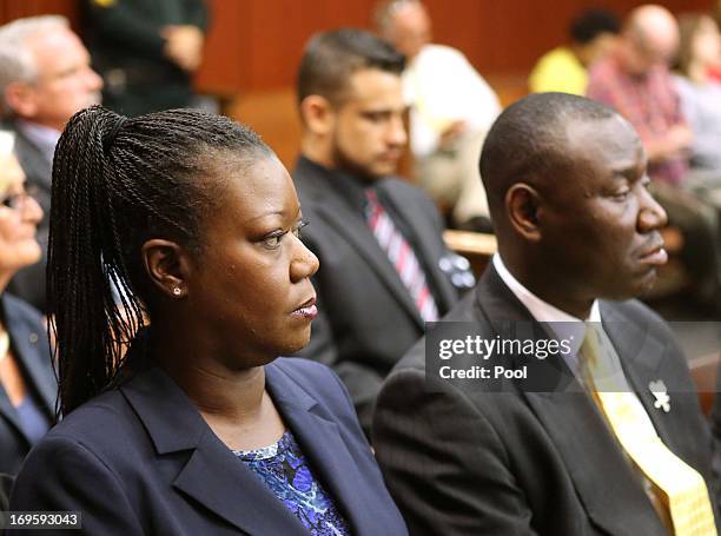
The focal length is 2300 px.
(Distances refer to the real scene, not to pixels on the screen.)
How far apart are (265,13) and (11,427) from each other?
9.03 m

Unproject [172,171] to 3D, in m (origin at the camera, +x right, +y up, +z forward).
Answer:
(-0.24, 0.13, 2.99)

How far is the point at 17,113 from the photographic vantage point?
24.1 feet

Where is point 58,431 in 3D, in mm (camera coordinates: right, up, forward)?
(-377, -205, 2871)

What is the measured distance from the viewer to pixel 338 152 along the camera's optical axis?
6555 mm

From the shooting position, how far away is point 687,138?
39.5 ft

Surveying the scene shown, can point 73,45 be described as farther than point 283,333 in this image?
Yes

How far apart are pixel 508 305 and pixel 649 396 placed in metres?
0.36

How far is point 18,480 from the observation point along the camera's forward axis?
9.46 feet

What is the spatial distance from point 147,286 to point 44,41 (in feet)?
15.2

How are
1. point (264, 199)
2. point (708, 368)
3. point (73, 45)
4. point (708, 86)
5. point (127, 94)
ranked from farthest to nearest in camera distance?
point (708, 86) → point (127, 94) → point (73, 45) → point (708, 368) → point (264, 199)

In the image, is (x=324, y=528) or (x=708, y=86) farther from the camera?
(x=708, y=86)

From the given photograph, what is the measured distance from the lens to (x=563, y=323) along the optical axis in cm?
413

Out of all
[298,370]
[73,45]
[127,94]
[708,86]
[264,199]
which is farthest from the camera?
[708,86]

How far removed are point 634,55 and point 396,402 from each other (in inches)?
329

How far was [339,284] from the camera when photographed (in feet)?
19.5

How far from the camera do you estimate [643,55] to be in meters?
12.0

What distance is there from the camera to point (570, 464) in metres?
3.81

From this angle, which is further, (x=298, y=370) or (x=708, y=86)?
(x=708, y=86)

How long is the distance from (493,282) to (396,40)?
812cm

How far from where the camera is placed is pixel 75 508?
110 inches

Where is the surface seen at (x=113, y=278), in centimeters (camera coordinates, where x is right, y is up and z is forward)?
(-33, -1, 308)

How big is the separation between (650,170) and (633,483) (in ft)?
26.9
